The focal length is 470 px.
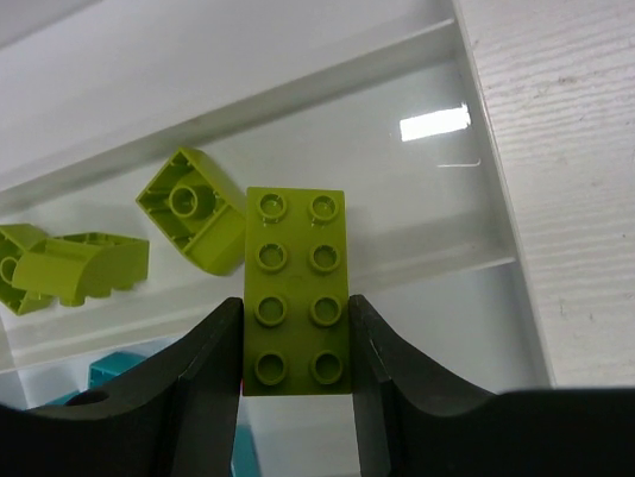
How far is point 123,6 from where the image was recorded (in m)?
0.215

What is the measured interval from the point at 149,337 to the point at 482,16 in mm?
199

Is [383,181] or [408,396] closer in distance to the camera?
[408,396]

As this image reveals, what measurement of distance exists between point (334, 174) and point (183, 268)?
0.276ft

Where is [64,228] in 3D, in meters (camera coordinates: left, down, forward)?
(0.128, -0.005, 0.236)

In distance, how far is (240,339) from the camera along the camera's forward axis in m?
0.132

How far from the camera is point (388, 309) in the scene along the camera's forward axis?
0.647 ft

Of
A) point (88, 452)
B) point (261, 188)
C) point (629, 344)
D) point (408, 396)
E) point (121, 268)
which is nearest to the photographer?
point (88, 452)

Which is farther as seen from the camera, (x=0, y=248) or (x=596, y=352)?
(x=0, y=248)

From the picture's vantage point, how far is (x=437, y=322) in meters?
0.192

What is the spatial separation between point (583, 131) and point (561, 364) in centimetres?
9.0

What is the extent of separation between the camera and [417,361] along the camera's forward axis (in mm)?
92

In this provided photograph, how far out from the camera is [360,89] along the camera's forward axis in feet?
0.624

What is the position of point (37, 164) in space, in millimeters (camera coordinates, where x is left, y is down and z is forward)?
(142, -37, 236)

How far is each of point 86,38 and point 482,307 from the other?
0.712 ft

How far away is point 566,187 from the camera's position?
0.579 ft

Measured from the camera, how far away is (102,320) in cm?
23.5
